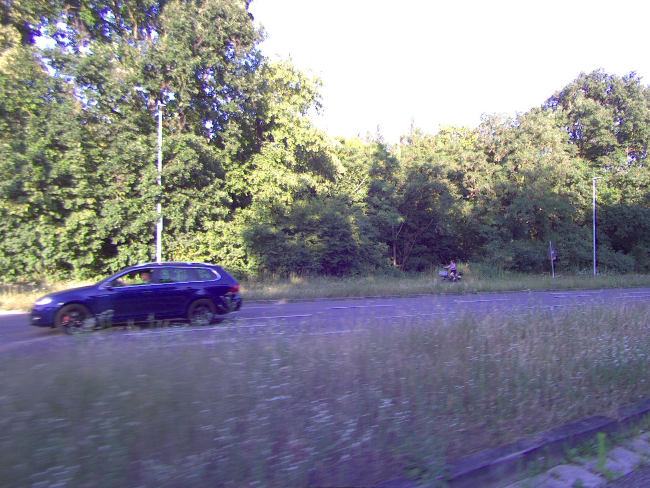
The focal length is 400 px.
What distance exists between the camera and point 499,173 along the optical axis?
33716 millimetres

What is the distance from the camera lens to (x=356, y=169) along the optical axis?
33.2 meters

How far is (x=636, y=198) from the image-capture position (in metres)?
37.8

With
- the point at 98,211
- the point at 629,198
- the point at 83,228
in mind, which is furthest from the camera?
the point at 629,198

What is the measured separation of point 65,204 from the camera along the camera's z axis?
60.7ft

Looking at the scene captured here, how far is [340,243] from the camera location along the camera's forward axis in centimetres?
2445

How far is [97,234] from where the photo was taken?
19814 mm

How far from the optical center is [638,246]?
37.1m

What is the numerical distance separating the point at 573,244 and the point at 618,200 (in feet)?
39.3

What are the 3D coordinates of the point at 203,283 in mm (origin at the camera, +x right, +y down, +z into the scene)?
(-2913, 913, 9875)

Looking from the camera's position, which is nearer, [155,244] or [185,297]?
[185,297]

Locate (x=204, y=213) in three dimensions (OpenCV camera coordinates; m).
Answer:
(-6.49, -1.58, 22.21)

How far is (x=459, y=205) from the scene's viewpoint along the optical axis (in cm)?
3412

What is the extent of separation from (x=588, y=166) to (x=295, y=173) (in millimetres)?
28506

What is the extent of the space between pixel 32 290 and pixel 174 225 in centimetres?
662

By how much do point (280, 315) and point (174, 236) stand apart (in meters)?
11.9

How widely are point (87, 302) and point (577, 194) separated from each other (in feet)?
132

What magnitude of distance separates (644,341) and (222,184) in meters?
22.9

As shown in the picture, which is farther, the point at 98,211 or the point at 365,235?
the point at 365,235

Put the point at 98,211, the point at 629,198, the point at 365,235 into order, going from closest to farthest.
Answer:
the point at 98,211 < the point at 365,235 < the point at 629,198

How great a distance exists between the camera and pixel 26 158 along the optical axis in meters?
17.1

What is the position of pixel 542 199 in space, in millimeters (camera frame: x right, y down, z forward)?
(17480, -3448, 31123)

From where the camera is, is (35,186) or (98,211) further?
(98,211)
